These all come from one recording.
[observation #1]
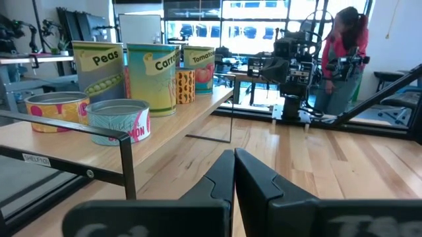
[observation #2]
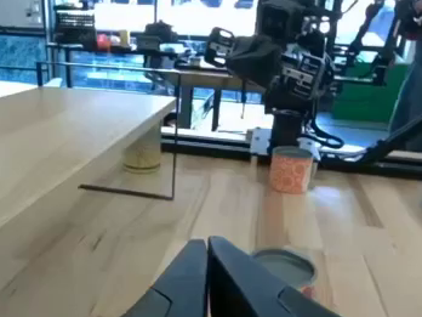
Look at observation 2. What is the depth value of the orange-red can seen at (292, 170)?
61.5 cm
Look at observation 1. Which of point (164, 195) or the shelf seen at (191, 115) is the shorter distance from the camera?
the shelf seen at (191, 115)
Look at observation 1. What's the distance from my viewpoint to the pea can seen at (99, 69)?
29.4 cm
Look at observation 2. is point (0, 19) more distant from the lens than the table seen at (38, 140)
yep
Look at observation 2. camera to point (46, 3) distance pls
367.2 cm
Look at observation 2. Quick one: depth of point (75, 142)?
30.1 cm
